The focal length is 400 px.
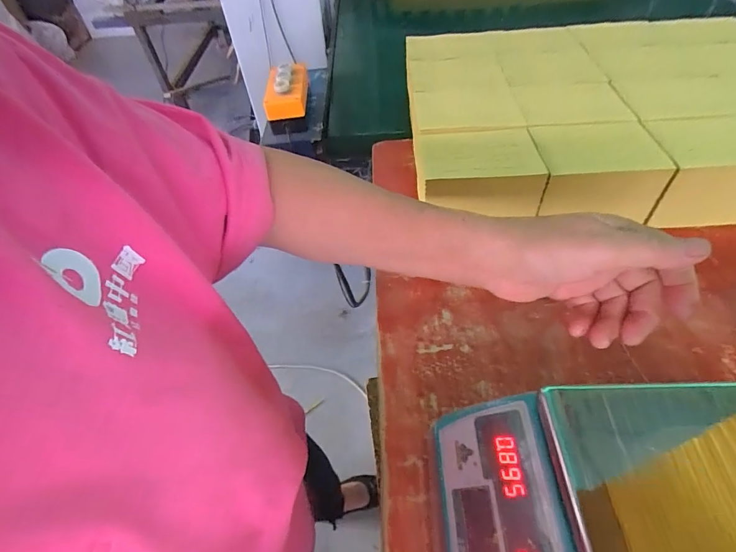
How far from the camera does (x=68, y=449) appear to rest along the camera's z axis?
0.149 meters

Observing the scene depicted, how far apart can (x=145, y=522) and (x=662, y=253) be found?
30.4cm

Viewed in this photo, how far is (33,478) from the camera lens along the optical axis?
138 mm

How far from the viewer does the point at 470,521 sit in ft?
1.087

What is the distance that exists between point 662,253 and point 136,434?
0.974ft

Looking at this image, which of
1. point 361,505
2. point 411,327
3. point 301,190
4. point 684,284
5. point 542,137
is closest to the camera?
point 684,284

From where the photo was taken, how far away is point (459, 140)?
0.587 m

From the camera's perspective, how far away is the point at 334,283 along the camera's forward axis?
1591 mm

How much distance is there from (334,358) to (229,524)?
1215 mm

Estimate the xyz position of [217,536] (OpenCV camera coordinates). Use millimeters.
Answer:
(-79, 136, 206)

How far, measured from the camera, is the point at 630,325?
271mm

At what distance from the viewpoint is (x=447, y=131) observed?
23.59 inches

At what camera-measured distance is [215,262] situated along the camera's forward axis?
0.970 ft

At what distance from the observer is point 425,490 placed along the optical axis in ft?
1.272

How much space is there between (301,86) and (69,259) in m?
0.653

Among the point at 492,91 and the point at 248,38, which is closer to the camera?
the point at 492,91

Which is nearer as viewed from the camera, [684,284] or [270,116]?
[684,284]

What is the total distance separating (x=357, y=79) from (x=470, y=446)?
2.666ft

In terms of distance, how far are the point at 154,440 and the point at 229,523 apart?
2.90 inches

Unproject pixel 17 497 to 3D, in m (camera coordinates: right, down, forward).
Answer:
(-0.118, 0.074, 0.133)

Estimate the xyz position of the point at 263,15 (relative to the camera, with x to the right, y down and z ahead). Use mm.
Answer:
(-279, -694, 1054)

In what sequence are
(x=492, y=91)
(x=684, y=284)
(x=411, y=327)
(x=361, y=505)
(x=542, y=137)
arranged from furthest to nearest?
(x=361, y=505)
(x=492, y=91)
(x=542, y=137)
(x=411, y=327)
(x=684, y=284)

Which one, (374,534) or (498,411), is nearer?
(498,411)
